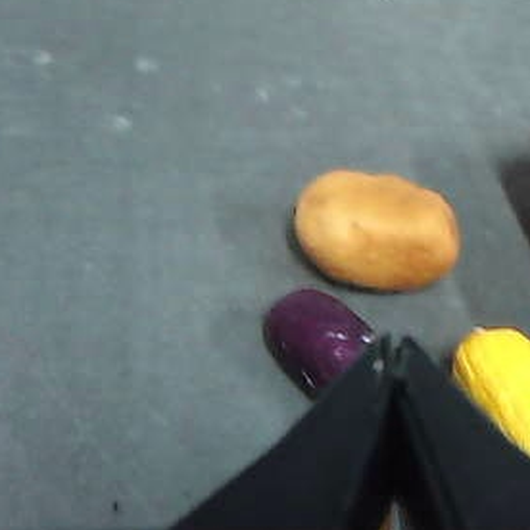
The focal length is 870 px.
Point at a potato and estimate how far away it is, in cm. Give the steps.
Pixel: (375, 231)
Opposite edges: (293, 223), (460, 240)
Size in the image = sqrt((460 - 293)**2 + (240 - 223)**2) = 168 px
Physical size ~ 9.0 cm
Distance from the camera = focal length * physical size / size in the image = 870 * 9.0 / 168 = 46.6 cm
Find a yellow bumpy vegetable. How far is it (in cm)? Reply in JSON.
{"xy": [504, 375], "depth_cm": 40.3}
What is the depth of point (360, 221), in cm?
44.5
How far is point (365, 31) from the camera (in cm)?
71.7
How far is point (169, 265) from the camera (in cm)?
46.0
